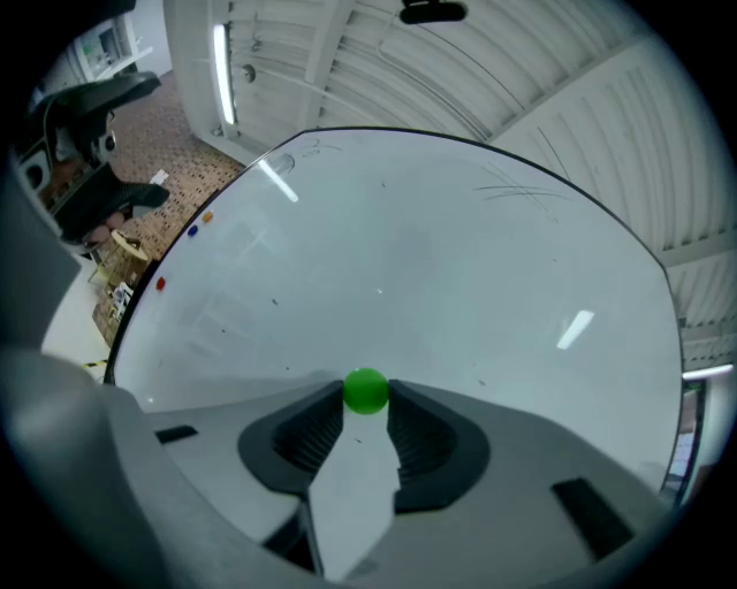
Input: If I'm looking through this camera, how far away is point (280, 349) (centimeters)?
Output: 13.9cm
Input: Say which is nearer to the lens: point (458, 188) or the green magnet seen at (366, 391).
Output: the green magnet seen at (366, 391)
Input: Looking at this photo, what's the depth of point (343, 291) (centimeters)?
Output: 15.5cm
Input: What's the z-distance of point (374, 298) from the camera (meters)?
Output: 0.149m
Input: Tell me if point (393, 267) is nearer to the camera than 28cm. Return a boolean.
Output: true
